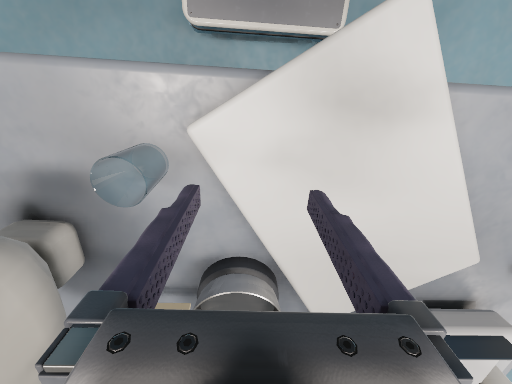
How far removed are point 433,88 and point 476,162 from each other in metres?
0.170

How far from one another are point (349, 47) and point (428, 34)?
0.313ft

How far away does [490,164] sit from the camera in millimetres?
366

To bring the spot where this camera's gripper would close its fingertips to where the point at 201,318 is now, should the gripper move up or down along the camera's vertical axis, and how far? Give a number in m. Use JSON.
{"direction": "down", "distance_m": 0.028}

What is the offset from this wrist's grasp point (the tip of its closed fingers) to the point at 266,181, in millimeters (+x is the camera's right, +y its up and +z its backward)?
(17, 20, -172)

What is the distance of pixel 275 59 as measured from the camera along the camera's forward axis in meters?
0.991

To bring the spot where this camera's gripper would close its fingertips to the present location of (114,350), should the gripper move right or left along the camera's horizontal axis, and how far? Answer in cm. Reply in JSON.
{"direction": "left", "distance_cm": 3.0}

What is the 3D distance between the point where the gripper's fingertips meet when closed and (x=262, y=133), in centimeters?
16.7

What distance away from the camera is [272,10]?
0.741 metres

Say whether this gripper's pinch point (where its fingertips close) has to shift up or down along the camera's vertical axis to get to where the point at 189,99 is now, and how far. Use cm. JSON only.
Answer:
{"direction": "up", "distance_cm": 13.5}

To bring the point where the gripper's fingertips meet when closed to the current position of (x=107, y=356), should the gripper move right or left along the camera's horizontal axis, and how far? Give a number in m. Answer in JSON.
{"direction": "left", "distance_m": 0.031}

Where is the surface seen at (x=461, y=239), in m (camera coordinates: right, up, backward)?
(0.366, -0.085, -0.396)

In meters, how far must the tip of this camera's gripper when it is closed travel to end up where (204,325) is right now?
0.118

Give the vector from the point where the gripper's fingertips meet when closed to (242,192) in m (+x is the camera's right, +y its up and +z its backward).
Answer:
(-0.020, 0.003, -0.178)

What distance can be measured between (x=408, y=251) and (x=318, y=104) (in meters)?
0.315

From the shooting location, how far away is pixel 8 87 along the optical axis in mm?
301

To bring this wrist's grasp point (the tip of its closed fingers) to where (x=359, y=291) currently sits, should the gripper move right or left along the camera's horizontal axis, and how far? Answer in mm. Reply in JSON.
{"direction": "right", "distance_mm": 42}

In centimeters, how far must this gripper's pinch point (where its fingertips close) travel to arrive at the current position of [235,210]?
22.4

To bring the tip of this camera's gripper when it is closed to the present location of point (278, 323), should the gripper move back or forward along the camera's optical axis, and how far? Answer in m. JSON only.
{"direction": "back", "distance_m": 0.112}

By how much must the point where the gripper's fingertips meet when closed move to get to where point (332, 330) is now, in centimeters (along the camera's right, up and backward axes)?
(2.0, -3.0, 11.3)
